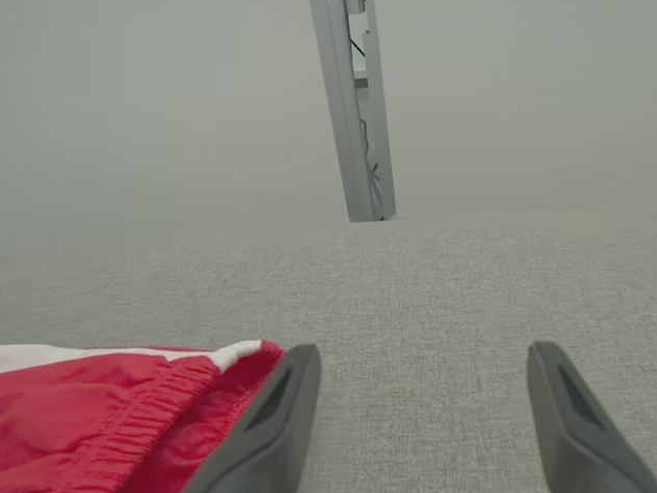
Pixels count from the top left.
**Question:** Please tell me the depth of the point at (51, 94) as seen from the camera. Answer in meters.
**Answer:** 0.713 m

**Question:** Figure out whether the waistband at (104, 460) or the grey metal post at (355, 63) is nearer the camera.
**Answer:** The waistband

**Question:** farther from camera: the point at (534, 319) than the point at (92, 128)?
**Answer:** Nope

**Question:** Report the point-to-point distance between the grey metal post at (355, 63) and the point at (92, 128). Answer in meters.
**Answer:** 0.345 m

